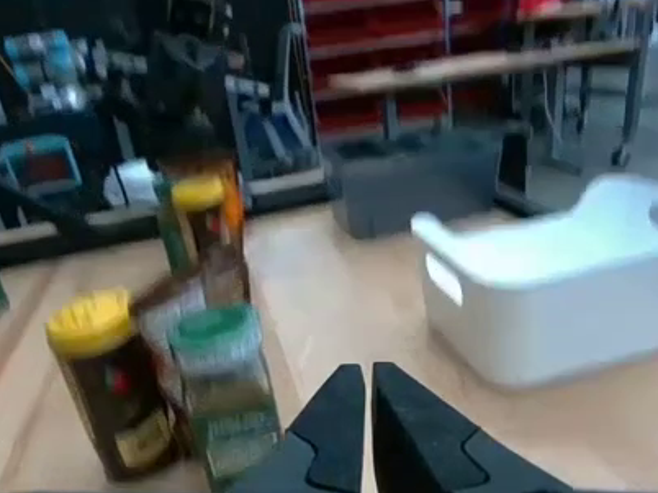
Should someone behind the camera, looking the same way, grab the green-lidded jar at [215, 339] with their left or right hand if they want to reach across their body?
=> right
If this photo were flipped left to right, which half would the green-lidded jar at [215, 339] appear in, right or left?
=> right
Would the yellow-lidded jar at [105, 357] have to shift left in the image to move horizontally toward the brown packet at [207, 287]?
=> no
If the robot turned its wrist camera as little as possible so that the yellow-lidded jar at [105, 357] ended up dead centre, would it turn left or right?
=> left
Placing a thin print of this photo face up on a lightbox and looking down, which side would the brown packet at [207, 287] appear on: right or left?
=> left
